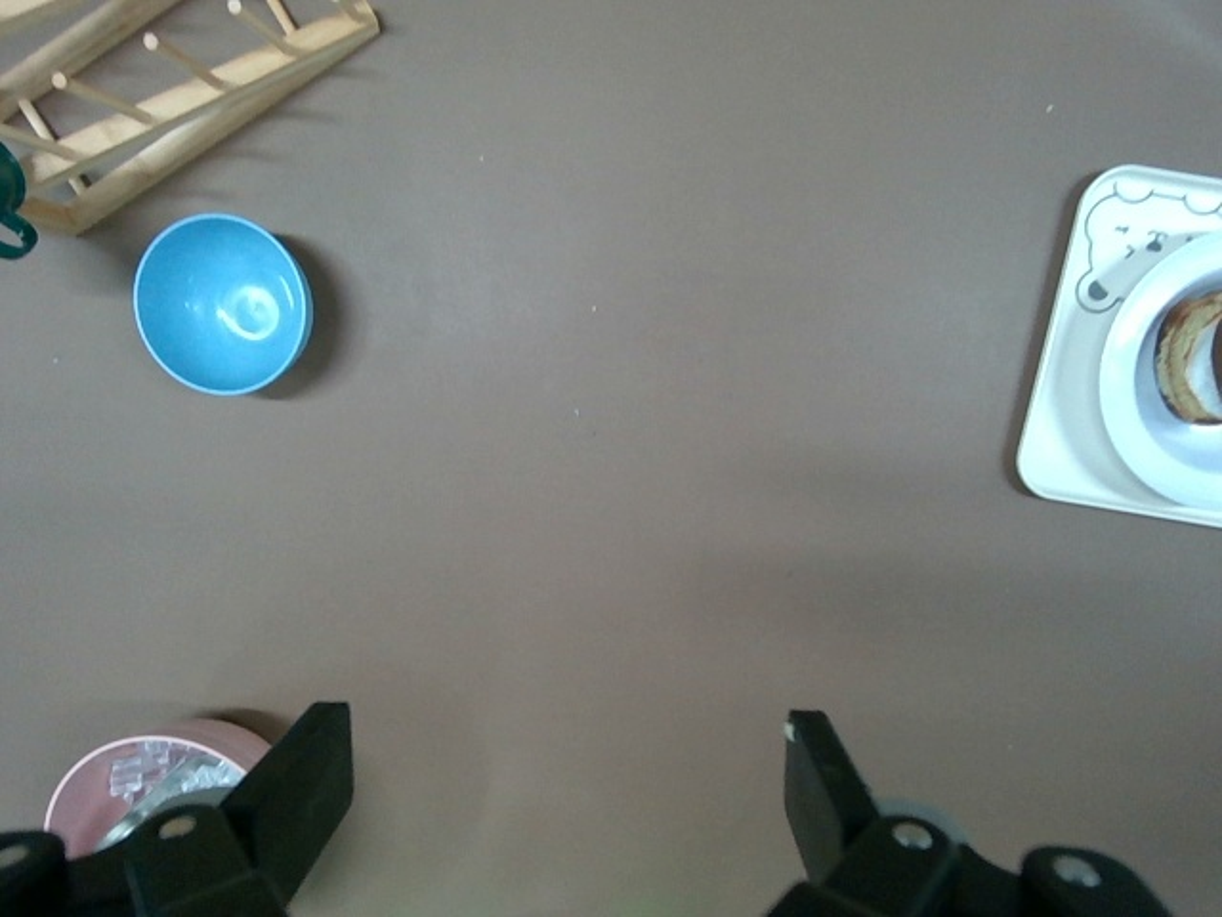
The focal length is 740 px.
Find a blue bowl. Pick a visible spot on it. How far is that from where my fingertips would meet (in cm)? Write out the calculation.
Where the fingertips would meet: pixel (570, 746), depth ≈ 16.4 cm
Blue bowl: pixel (222, 291), depth ≈ 58.7 cm
Forward = object depth - fingertip depth = 58.7 - 16.4 = 42.3 cm
Right of the fingertips ≈ -30.5 cm
Down from the fingertips ≈ -20.3 cm
Straight-line distance = sqrt(forward^2 + right^2 + down^2) = sqrt(42.3^2 + (-30.5)^2 + (-20.3)^2) = 56.0 cm
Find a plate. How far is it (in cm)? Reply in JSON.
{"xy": [1173, 453], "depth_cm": 61.2}
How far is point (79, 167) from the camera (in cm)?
53.0
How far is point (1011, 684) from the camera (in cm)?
64.1
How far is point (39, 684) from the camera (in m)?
0.66
